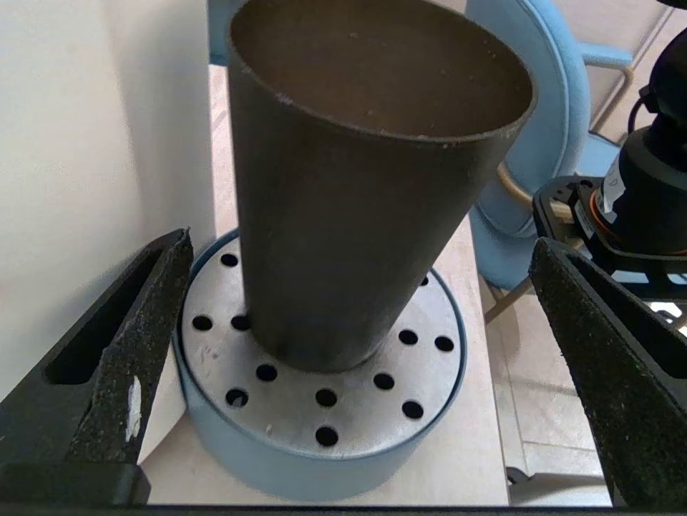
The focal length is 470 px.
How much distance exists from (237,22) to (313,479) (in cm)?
15.3

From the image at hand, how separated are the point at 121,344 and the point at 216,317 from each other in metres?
0.105

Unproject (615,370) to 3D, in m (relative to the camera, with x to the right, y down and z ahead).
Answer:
(0.049, 0.020, 0.085)

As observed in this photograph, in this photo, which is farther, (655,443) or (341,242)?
(341,242)

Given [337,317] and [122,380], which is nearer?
[122,380]

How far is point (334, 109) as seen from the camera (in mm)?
156

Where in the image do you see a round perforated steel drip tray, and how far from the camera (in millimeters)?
[318, 400], 173 millimeters

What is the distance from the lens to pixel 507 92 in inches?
4.96

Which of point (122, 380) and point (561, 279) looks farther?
point (561, 279)

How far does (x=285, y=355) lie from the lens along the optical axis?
17.1 cm

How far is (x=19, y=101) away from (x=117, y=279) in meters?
0.043

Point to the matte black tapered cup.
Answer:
(361, 185)

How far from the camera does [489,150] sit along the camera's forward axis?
0.338 feet

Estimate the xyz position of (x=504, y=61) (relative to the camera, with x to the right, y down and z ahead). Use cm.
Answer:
(4.3, -5.3, 12.8)

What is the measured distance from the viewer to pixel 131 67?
101 mm

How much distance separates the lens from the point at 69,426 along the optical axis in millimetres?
65

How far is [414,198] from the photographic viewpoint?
0.106 m

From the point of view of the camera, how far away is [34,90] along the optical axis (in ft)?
0.249

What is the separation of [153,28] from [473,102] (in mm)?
88
